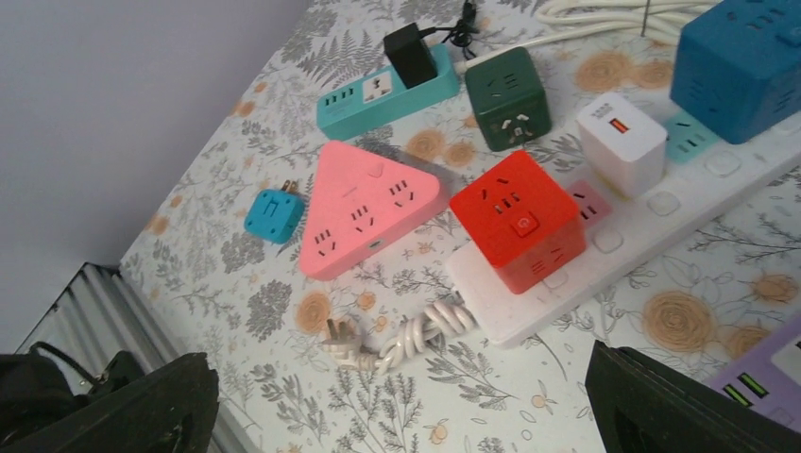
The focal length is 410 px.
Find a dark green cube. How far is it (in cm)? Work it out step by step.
Position in the image: (502, 80)
Opposite edges: (490, 59), (526, 140)
Size in pixels = sqrt((526 - 490)**2 + (140 - 59)**2) = 89 px
Actual size ~ 7.4 cm
Depth = focal length * actual size / size in pixels = 410 * 7.4 / 89 = 34.1 cm
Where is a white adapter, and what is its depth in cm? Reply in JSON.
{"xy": [624, 139], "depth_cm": 23.8}
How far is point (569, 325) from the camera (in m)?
0.28
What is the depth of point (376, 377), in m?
0.33
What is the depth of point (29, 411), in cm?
30.7
